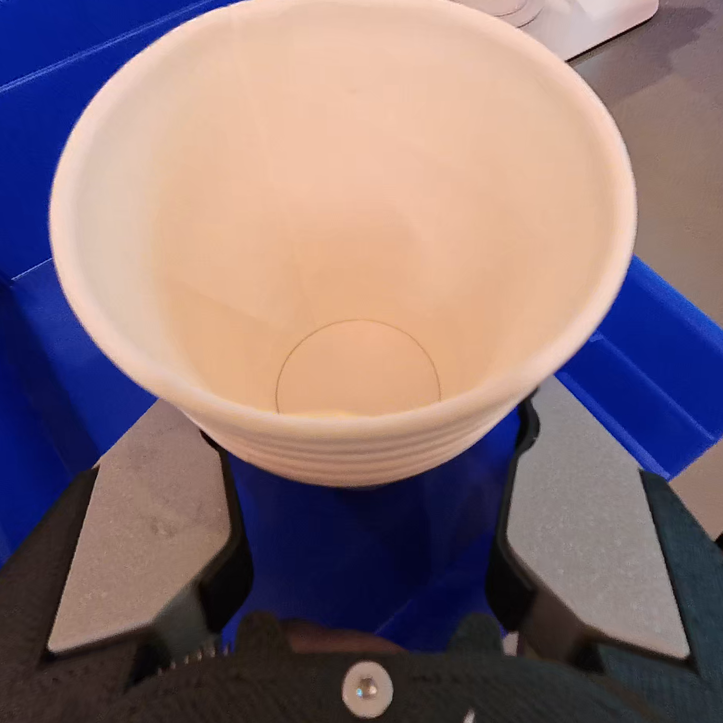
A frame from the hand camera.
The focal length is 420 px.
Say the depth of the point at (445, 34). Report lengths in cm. 8.8 cm
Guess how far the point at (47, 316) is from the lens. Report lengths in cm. 23.6 cm
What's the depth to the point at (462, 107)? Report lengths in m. 0.094 m
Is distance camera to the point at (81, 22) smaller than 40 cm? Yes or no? Yes
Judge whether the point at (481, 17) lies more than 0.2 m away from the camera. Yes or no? No
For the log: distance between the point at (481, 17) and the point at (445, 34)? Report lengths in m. 0.007 m
